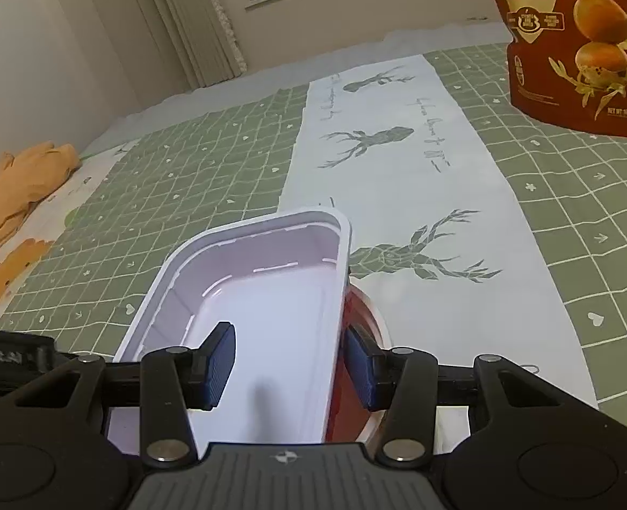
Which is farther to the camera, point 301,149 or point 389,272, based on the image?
point 301,149

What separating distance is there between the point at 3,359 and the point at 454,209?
42.6 cm

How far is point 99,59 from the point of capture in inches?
59.31

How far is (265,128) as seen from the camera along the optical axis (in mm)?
803

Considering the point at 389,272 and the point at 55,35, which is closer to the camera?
the point at 389,272

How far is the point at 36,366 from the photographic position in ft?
0.436

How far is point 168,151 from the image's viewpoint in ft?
2.924

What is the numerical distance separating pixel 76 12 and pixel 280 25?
42.20 inches

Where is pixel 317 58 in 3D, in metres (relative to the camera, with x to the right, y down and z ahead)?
(0.019, -0.612, 1.150)

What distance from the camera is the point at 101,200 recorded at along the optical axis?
800mm

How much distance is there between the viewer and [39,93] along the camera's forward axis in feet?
3.957

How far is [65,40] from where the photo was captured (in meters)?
1.298

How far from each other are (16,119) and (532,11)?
1577mm

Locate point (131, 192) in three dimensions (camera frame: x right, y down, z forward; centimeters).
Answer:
(-37.8, -12.8, 76.9)

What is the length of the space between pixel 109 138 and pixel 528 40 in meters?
1.339

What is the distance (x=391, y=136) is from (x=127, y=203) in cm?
51.7

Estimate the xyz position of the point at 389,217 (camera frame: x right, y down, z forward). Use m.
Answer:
(0.087, -0.043, 0.456)

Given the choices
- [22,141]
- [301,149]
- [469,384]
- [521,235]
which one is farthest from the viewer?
[22,141]

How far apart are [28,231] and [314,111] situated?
30.40 inches

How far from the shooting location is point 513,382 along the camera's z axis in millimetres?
78

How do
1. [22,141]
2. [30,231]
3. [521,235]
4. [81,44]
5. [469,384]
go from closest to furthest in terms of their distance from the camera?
[469,384]
[521,235]
[30,231]
[22,141]
[81,44]

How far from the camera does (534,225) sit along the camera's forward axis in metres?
0.370

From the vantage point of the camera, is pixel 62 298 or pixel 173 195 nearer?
pixel 62 298
